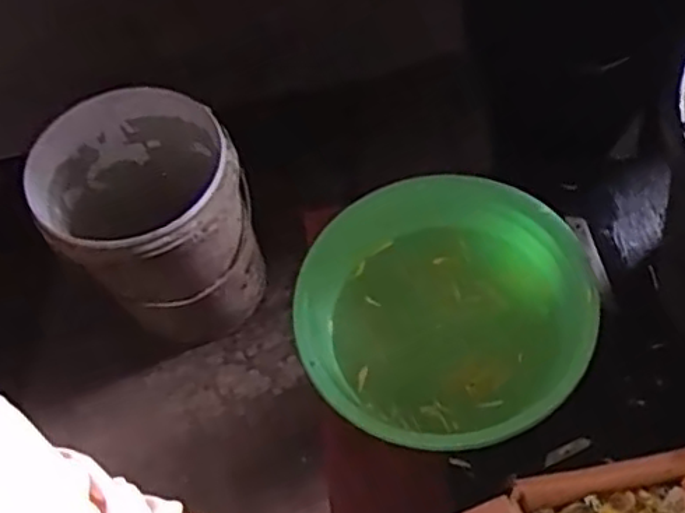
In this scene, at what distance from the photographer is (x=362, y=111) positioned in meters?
1.489

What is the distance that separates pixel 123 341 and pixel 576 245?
1.032 m

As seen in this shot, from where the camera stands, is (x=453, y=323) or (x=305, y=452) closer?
(x=453, y=323)

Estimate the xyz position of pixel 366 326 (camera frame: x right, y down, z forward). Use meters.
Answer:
(0.021, 0.059, 0.652)

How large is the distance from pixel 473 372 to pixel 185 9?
0.977 meters

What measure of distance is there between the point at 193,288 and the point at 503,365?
0.765 metres

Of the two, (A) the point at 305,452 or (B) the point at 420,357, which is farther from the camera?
(A) the point at 305,452

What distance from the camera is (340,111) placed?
4.889 ft

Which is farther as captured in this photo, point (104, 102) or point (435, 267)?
point (104, 102)

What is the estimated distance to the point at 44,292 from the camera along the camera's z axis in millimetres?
1440

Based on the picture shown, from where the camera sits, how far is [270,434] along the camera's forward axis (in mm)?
1356

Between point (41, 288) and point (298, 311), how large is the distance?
968 mm

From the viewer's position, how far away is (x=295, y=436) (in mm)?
1342

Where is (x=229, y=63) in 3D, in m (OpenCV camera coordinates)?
(-0.193, -0.337, 1.437)

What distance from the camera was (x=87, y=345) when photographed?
1.455 m

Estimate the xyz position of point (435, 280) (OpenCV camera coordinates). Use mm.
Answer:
(80, 21, 659)

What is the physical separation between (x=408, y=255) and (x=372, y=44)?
77.6 centimetres

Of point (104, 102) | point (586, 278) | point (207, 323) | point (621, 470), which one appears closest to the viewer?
point (621, 470)

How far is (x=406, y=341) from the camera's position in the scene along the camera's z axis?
0.641 metres

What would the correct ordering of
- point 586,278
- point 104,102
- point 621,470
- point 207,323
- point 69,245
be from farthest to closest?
point 207,323 → point 104,102 → point 69,245 → point 586,278 → point 621,470

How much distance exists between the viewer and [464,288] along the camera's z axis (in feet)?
2.129

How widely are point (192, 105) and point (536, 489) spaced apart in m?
0.988

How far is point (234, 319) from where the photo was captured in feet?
4.719
